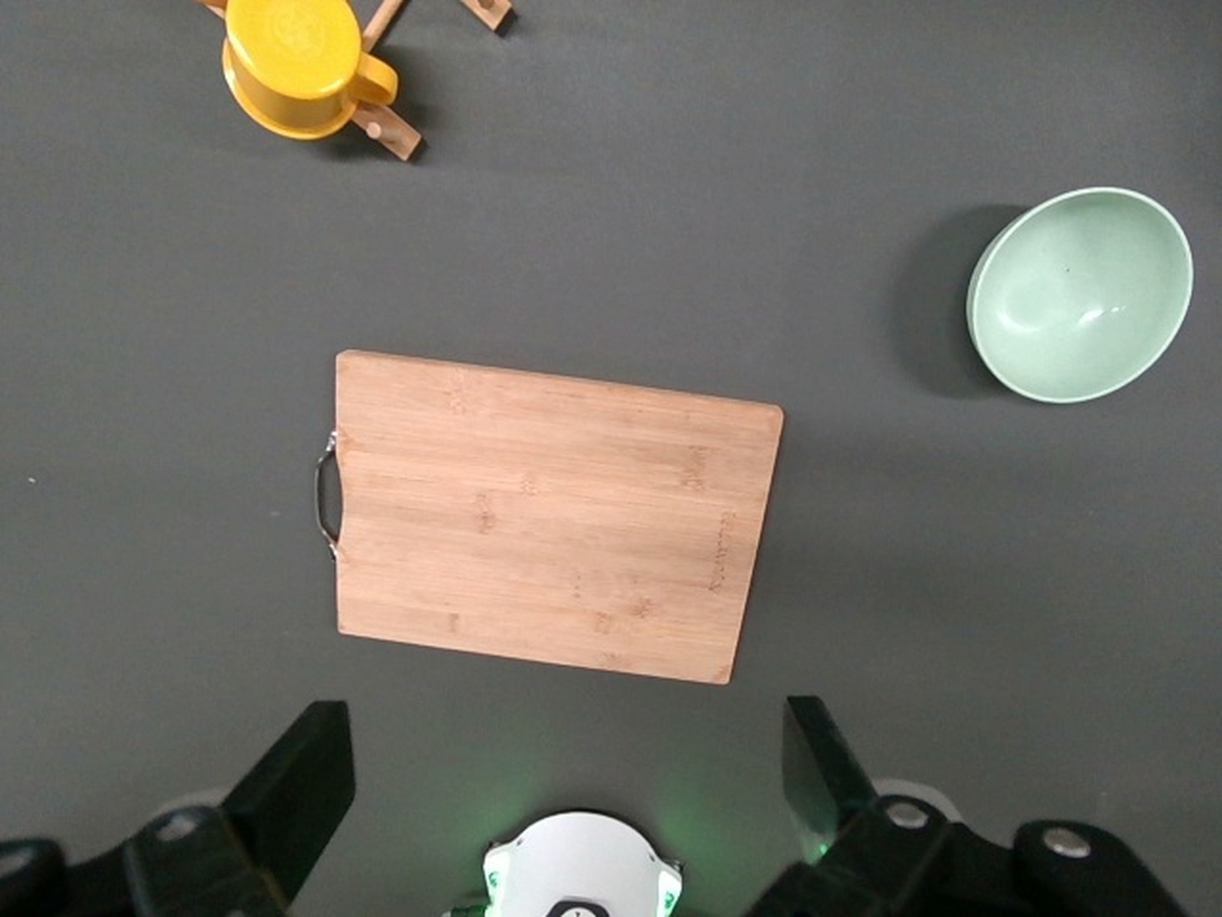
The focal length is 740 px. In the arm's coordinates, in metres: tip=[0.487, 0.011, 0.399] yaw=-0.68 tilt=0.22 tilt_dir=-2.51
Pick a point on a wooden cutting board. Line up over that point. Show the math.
Wooden cutting board: at (537, 516)
Spot straight below the gripper: (632, 389)
Gap right in the picture: about -0.074 m
Gap up in the picture: about -0.099 m
Picture right, in the arm's axes = (cos(yaw), sin(yaw)) = (cos(-0.68), sin(-0.68)) = (0.778, -0.629)
Picture up, in the arm's axes = (-sin(yaw), cos(yaw)) = (0.629, 0.778)
Move = gap right * picture right + gap up * picture up = -0.074 * (0.778, -0.629) + (-0.099) * (0.629, 0.778) = (-0.120, -0.030) m
Target = tip + move = (0.487, 0.011) + (-0.120, -0.030) = (0.367, -0.019) m
Distance to move = sqrt((-0.120)^2 + (-0.030)^2) = 0.124 m
Lined up before moving (within 0.02 m)? 0.124 >= 0.02, so no
